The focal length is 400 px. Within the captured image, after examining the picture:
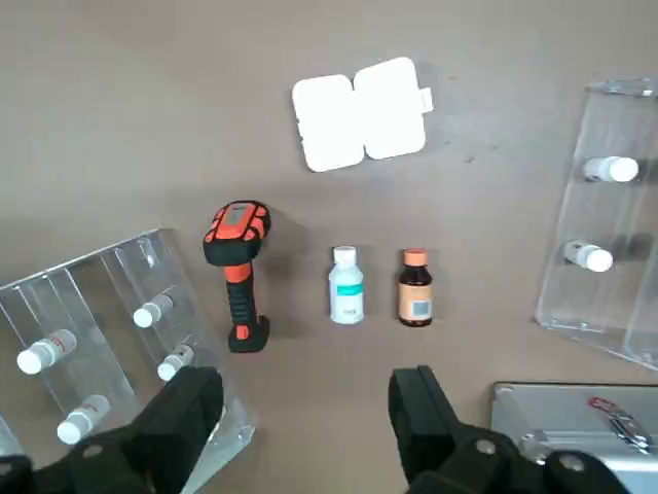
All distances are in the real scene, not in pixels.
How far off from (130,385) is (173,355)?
0.07 metres

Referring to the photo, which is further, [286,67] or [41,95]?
[41,95]

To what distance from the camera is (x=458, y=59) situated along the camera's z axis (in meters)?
0.48

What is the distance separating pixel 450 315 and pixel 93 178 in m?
0.54

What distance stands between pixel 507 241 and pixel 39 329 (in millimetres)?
685

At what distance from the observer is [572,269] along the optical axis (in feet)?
1.74

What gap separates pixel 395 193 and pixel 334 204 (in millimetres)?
82

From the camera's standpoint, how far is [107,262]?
58.2cm

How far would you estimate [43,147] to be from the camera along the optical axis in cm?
55.2

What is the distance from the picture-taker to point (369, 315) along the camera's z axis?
571mm

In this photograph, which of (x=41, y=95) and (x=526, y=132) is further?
(x=41, y=95)

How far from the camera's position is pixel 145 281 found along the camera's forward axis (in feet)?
1.93

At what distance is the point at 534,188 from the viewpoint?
51.2 centimetres

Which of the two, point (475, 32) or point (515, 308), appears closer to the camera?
point (475, 32)

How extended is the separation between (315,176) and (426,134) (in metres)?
0.15

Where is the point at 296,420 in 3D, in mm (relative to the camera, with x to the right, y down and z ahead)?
(-56, 265, 622)

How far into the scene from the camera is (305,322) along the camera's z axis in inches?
22.91

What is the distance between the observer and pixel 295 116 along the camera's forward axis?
0.51 m

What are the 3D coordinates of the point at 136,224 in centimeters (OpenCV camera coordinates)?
(-28.1, -3.8, 56.8)

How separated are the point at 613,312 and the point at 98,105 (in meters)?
0.75

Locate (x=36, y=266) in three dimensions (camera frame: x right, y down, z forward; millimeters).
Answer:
(-447, 22, 595)
